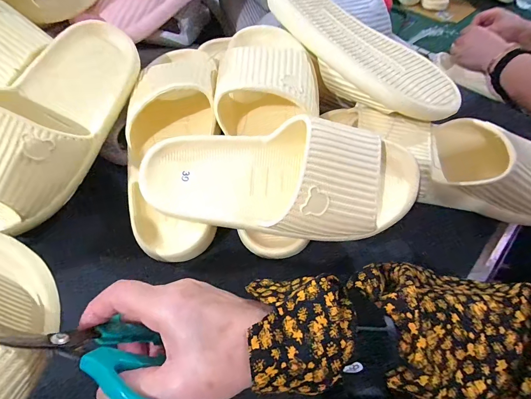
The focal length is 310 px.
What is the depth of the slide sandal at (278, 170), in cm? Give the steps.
Endpoints: (146, 154), (417, 194)
Actual size ≈ 24.7 cm
Apparent size = √((417 - 146)² + (194 - 154)²) = 274 px
Distance = focal length × actual size / apparent size = 310 × 24.7 / 274 = 27.9 cm
